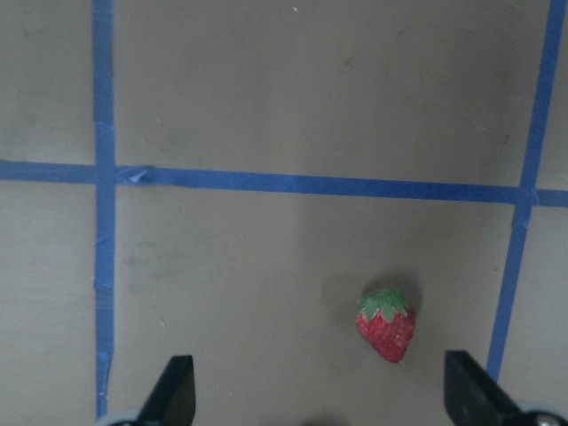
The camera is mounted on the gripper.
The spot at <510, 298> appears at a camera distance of 25.1 centimetres.
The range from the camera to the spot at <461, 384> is 13.1 centimetres.
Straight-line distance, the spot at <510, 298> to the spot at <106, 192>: 24.3 centimetres.
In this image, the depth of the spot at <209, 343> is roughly 23.9 centimetres.
